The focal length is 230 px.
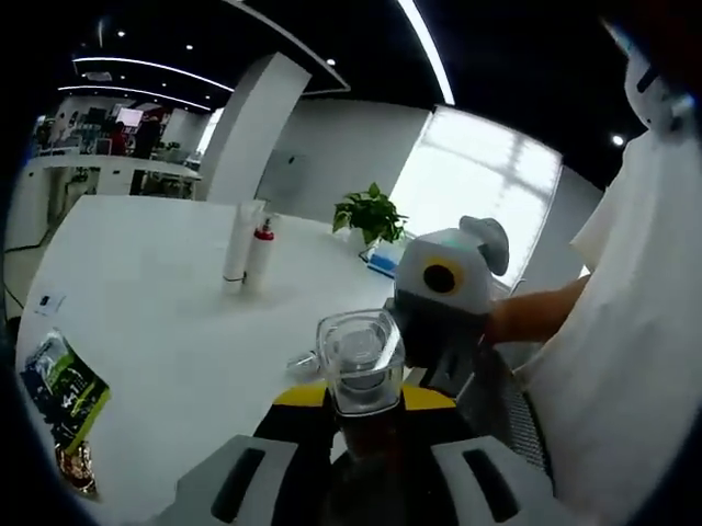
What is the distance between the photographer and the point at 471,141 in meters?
2.203

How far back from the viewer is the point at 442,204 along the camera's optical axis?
2447mm

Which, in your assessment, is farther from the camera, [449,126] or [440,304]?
[449,126]

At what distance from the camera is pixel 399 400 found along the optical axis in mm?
89

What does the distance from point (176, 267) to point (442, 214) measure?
2.564 meters

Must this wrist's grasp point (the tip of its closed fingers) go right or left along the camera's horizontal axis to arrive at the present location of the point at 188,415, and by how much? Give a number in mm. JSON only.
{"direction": "left", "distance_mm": 176}

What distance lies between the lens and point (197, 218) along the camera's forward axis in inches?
26.81

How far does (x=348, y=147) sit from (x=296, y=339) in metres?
3.067

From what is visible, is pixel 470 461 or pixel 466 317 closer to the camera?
pixel 470 461

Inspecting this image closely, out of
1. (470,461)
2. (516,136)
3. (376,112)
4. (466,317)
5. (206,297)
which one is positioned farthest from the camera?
(376,112)

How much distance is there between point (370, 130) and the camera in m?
2.657

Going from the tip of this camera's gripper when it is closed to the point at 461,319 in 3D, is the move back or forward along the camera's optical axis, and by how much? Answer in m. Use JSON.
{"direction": "forward", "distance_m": 0.037}

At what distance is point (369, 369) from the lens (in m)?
0.082

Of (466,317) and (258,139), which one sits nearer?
(466,317)

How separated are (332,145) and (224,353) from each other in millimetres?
3287

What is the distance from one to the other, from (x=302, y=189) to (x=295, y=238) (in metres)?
2.469

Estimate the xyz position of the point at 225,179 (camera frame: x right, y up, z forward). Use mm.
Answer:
(-1641, 1187, 2259)

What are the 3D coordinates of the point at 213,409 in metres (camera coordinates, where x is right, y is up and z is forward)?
(-0.160, -0.142, 0.182)

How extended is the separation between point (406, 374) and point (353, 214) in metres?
0.956

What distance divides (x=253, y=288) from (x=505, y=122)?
10.282 ft

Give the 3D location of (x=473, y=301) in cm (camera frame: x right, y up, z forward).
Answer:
(7.7, -1.7, 14.7)

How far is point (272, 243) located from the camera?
420 mm

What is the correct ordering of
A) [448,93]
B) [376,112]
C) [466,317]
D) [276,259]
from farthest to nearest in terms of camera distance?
[376,112] → [448,93] → [276,259] → [466,317]

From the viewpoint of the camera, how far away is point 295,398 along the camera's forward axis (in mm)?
88

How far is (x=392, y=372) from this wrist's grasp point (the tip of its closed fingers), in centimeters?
4.6

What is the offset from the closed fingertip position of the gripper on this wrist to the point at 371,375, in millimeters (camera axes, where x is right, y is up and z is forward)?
(6, 13, -42)

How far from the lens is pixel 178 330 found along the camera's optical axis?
0.811 feet
